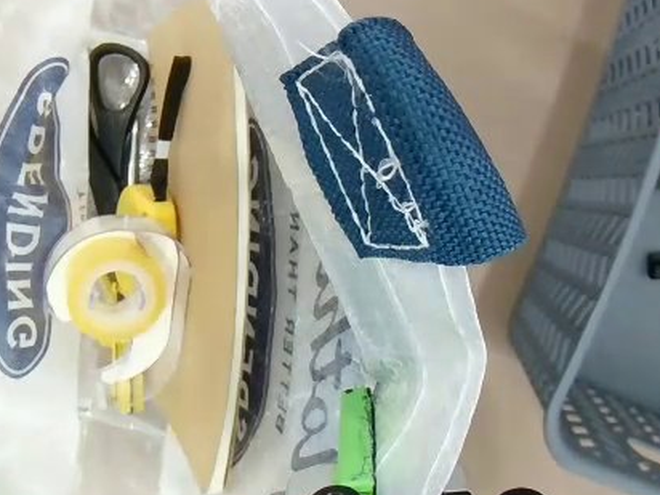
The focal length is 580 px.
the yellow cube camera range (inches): not found
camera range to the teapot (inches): teapot not found
viewer distance to the yellow tape roll (inches): 8.0
